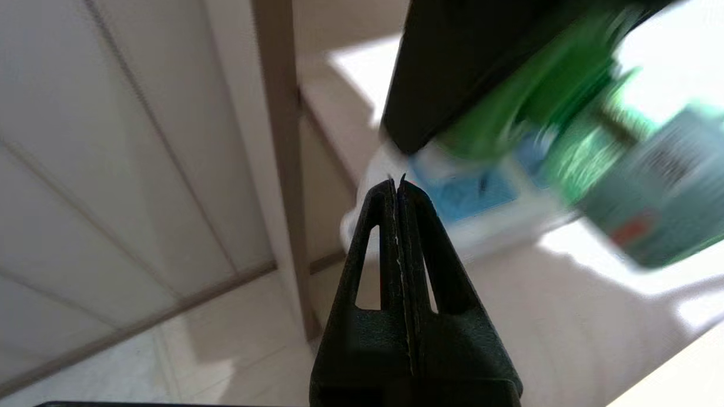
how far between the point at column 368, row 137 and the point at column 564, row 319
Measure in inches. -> In the real scene, the point at column 368, row 137 and the point at column 564, row 319 are separated by 5.7 inches, point to point.
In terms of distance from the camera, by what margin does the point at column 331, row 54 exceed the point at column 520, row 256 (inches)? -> Subtracting the depth of the point at column 520, row 256 from that of the point at column 331, row 54 gives 1.3 inches.
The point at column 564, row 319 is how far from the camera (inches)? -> The point at column 564, row 319 has a depth from the camera of 7.9 inches.
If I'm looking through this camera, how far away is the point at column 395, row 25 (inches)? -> The point at column 395, row 25 sits 10.5 inches from the camera.
